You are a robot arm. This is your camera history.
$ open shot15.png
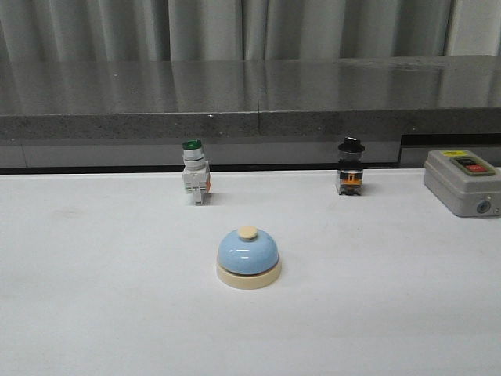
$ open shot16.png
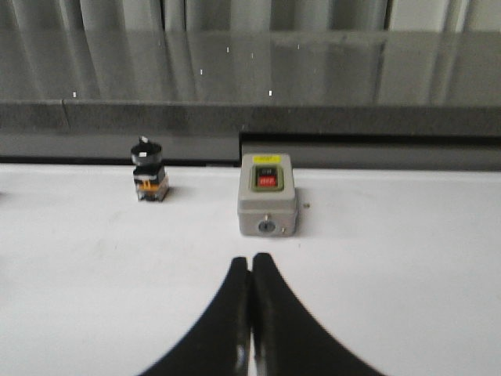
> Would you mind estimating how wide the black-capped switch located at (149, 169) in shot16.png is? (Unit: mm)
34 mm
